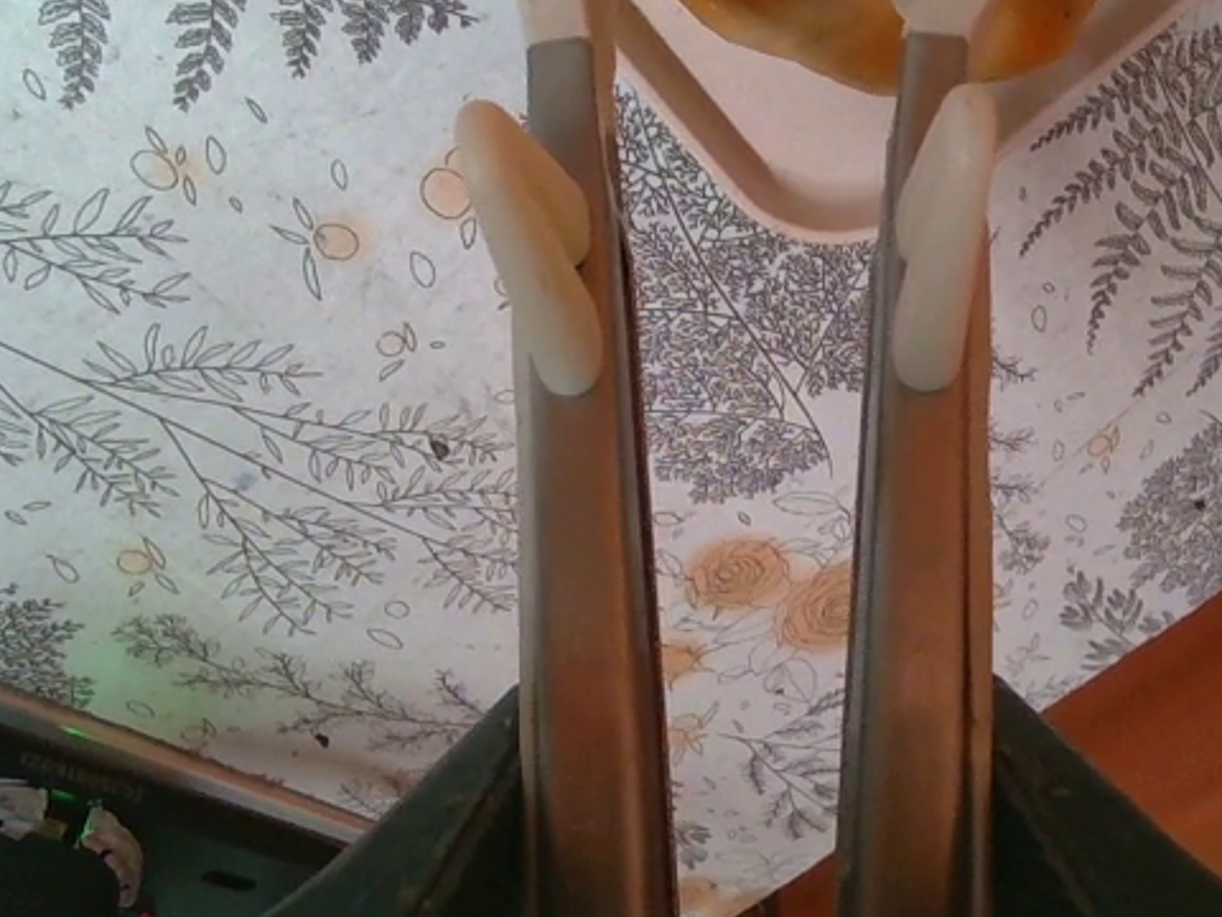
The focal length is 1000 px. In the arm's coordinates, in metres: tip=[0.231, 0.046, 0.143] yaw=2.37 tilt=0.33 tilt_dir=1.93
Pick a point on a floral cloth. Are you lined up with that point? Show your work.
Floral cloth: at (215, 421)
Going straight down, the gripper lands at: (548, 189)
Error right in the image ≈ -0.078 m
Error up in the image ≈ -0.043 m
Image right, in the arm's axes = (cos(yaw), sin(yaw)) = (cos(2.37), sin(2.37)) = (-0.717, 0.697)
Image up, in the arm's axes = (-sin(yaw), cos(yaw)) = (-0.697, -0.717)
Move = error right × image right + error up × image up = -0.078 × (-0.717, 0.697) + (-0.043) × (-0.697, -0.717) = (0.086, -0.024) m
Goal = tip + move = (0.231, 0.046) + (0.086, -0.024) = (0.317, 0.022) m
Distance to move = √(0.086² + (-0.024)²) = 0.089 m
Lined up (within 0.02 m)? 0.089 ≥ 0.02, so no
